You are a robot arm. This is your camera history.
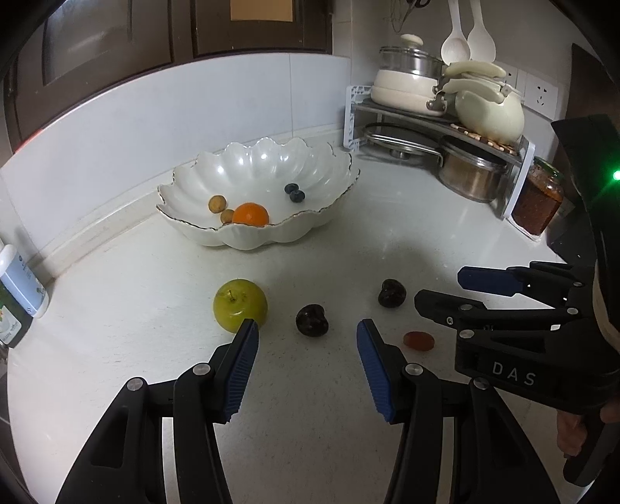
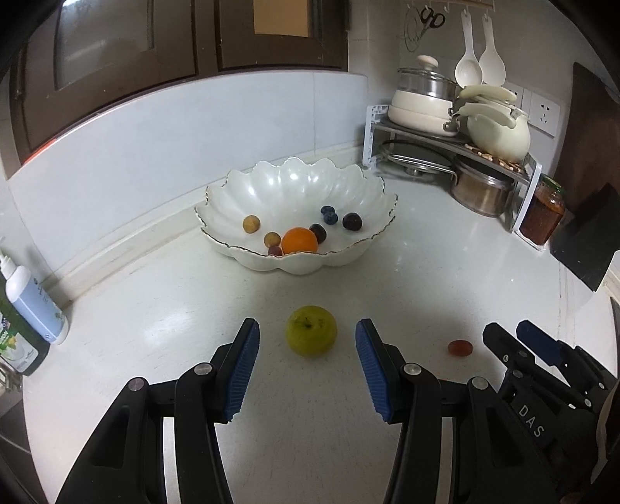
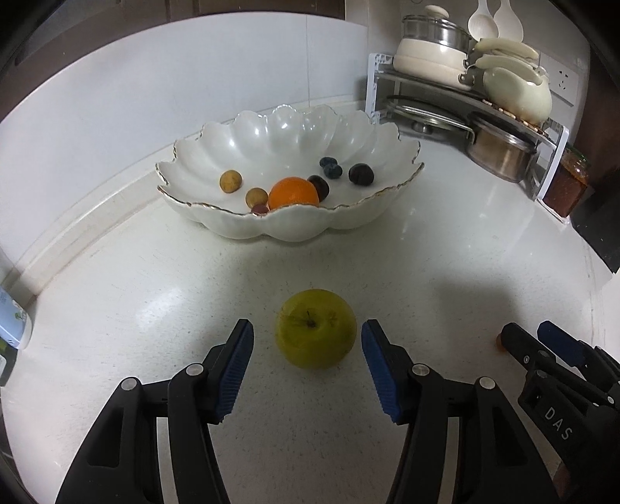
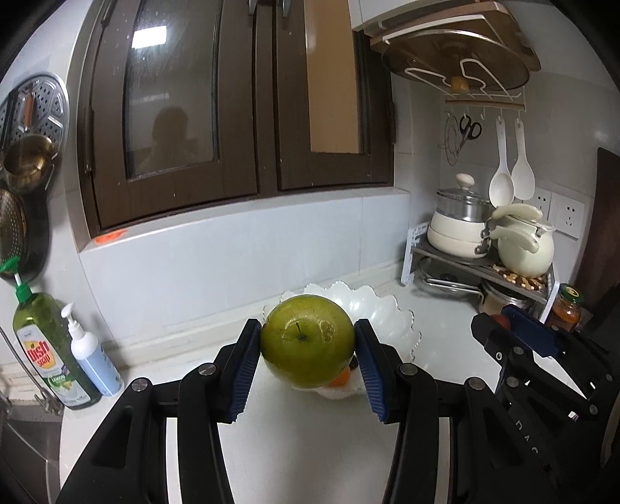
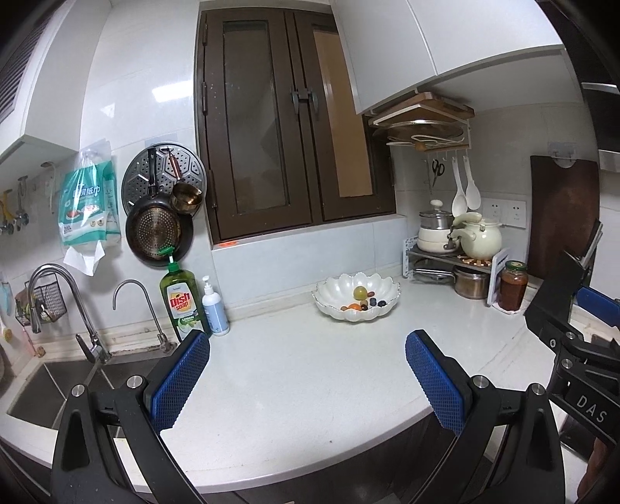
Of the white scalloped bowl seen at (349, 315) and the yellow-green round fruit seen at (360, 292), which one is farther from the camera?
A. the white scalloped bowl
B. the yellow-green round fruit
B
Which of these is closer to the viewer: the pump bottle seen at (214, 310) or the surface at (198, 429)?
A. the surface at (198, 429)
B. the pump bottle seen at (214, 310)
A
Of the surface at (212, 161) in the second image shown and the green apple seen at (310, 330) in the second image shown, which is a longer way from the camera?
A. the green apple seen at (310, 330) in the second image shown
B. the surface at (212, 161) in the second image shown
B
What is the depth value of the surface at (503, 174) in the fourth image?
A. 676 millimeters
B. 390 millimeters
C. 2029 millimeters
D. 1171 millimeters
B
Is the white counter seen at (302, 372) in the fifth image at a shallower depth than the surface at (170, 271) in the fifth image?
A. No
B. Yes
B
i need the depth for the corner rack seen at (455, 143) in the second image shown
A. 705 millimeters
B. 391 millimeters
B
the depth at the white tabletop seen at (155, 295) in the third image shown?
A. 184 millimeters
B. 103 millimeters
A
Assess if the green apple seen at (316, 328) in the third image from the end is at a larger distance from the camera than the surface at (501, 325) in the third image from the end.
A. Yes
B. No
B
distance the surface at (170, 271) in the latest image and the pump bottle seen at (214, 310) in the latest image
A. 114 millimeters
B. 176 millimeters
B
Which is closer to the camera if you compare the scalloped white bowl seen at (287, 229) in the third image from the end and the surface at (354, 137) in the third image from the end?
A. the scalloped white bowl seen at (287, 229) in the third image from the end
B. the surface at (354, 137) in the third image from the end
A
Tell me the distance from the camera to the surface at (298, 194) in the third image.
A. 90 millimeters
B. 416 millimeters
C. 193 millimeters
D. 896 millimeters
C
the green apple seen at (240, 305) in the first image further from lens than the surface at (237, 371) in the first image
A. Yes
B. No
A
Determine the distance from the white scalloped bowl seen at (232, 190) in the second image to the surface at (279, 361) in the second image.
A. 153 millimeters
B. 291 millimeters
B
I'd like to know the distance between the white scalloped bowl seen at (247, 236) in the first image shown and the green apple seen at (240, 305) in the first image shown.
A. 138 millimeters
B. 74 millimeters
B
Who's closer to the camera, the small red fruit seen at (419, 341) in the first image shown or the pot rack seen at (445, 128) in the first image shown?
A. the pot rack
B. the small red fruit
B
